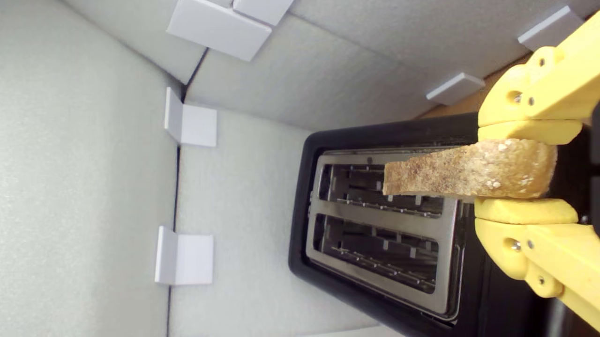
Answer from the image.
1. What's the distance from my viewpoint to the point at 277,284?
602 mm.
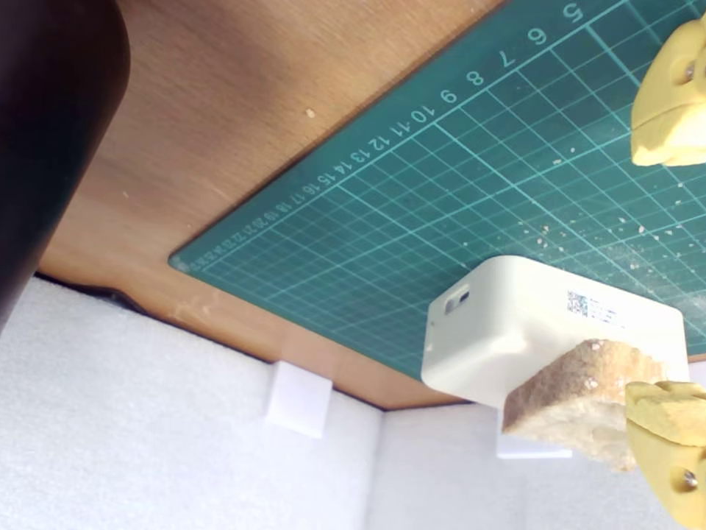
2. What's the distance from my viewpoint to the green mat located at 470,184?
285 mm.
